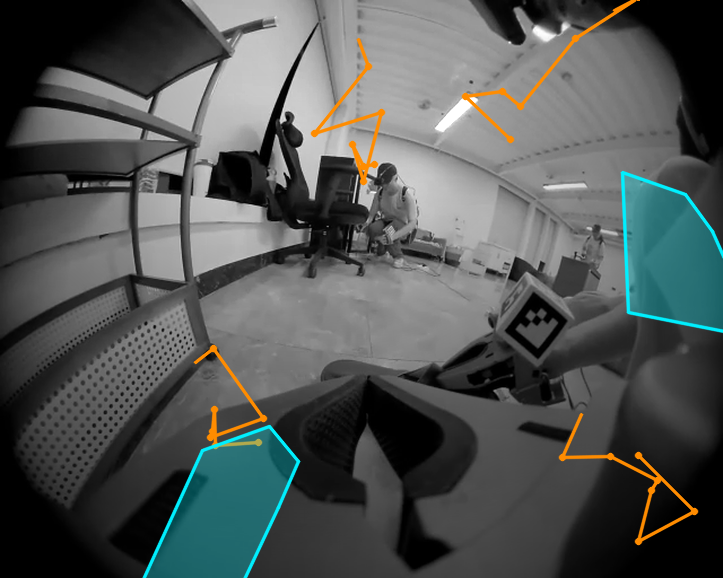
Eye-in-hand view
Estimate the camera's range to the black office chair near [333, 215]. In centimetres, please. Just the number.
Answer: 99
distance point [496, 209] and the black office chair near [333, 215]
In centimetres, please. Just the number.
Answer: 493
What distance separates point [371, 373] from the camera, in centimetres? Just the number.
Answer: 30
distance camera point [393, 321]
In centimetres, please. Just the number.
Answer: 68
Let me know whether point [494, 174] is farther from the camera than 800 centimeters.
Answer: no
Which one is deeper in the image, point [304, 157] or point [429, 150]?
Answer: point [429, 150]
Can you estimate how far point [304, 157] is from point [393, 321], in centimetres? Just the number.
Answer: 215
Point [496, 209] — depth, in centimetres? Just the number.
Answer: 363
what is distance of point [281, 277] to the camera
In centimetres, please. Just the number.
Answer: 95
